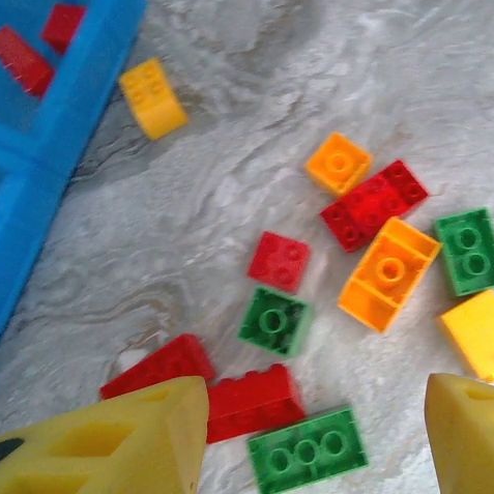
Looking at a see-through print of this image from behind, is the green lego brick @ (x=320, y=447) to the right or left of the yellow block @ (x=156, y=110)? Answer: Left
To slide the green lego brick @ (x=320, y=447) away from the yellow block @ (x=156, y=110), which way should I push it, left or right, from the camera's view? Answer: Right
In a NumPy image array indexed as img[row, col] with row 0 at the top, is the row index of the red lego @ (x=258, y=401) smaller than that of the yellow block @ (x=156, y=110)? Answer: No
